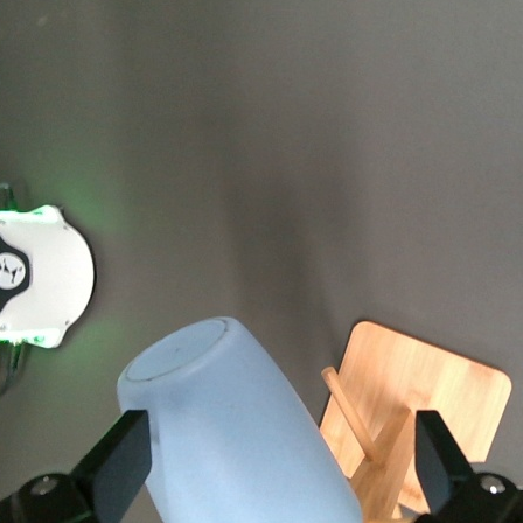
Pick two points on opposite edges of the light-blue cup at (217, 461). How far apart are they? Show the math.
True span: about 6.8 cm
Edge pixels: (151, 495), (310, 416)
Span in the image = sqrt((310 - 151)^2 + (495 - 416)^2) = 178 px
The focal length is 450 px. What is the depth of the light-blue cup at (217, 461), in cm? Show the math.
Distance = focal length * true span / span in the image = 450 * 6.8 / 178 = 17.2 cm
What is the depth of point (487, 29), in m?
0.447
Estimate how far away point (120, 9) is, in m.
0.593
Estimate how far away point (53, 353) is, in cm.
60.4
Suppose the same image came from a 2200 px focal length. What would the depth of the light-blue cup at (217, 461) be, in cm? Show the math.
Distance = focal length * true span / span in the image = 2200 * 6.8 / 178 = 84.0 cm
